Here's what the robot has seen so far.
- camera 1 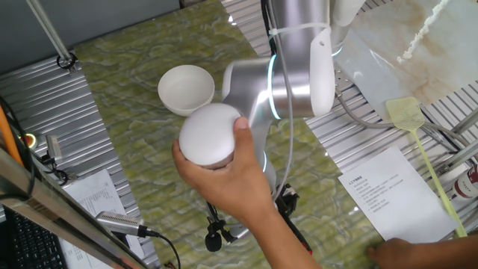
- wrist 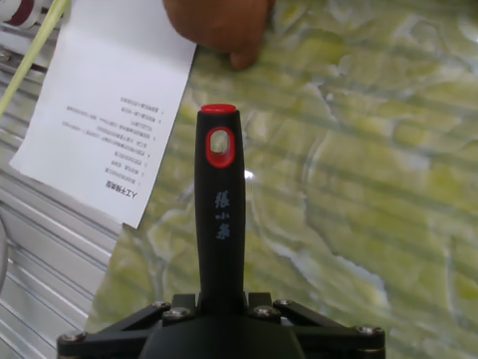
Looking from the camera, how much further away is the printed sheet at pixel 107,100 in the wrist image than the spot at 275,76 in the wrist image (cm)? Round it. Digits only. 10
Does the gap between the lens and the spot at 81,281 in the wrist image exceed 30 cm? Yes
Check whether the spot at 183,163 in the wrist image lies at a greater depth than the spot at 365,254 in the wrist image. Yes
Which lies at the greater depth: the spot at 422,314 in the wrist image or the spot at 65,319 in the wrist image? spot at 65,319 in the wrist image
